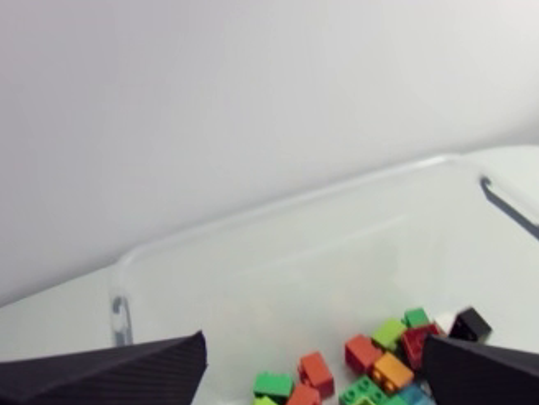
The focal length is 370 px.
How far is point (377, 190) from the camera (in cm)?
26.8
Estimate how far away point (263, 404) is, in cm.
28.6
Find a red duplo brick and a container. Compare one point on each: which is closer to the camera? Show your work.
Red duplo brick: at (316, 376), depth ~ 30.2 cm
Container: at (283, 277), depth ~ 27.1 cm
Compare the depths: 27.1 < 30.2
Closer: container
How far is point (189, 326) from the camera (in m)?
0.254
